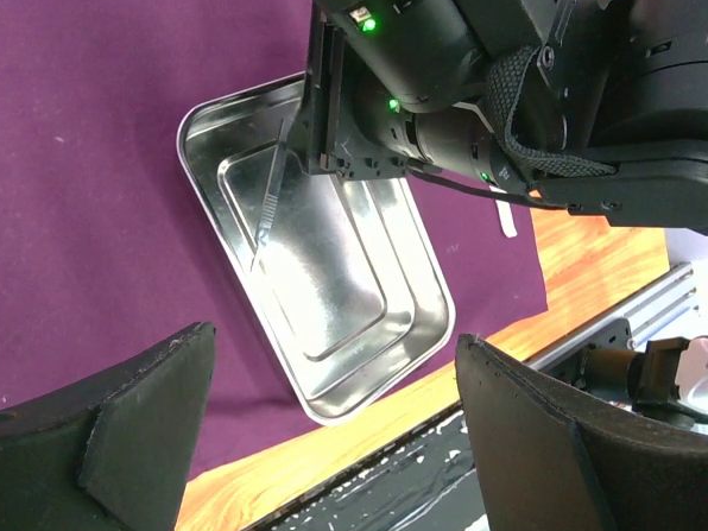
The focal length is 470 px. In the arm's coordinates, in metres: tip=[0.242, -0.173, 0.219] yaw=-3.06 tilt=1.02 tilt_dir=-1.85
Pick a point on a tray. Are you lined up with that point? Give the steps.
Tray: pixel (347, 291)
Going straight down, the gripper lands at: (190, 315)
Offset right in the image ≈ 0.129 m
Offset up in the image ≈ 0.022 m
Image right, in the arm's axes = (cos(yaw), sin(yaw)) = (cos(-3.06), sin(-3.06)) = (-0.997, -0.082)
Image up, in the arm's axes = (-sin(yaw), cos(yaw)) = (0.082, -0.997)
Move = offset right × image right + offset up × image up = 0.129 × (-0.997, -0.082) + 0.022 × (0.082, -0.997) = (-0.127, -0.033) m
New position = tip + move = (0.242, -0.173) + (-0.127, -0.033) = (0.115, -0.206) m
Length of the move = √((-0.127)² + (-0.033)²) = 0.131 m
Lined up (within 0.02 m)? 0.131 ≥ 0.02, so no
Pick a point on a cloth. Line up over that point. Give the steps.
Cloth: pixel (86, 255)
Going straight down, the gripper lands at: (190, 315)
Offset right in the image ≈ -0.068 m
Offset up in the image ≈ 0.037 m
Image right, in the arm's axes = (cos(yaw), sin(yaw)) = (cos(-3.06), sin(-3.06)) = (-0.997, -0.082)
Image up, in the arm's axes = (-sin(yaw), cos(yaw)) = (0.082, -0.997)
Move = offset right × image right + offset up × image up = -0.068 × (-0.997, -0.082) + 0.037 × (0.082, -0.997) = (0.071, -0.031) m
New position = tip + move = (0.242, -0.173) + (0.071, -0.031) = (0.313, -0.204) m
Length of the move = √(0.071² + (-0.031)²) = 0.077 m
Lined up before the move (within 0.02 m)? 0.077 ≥ 0.02, so no
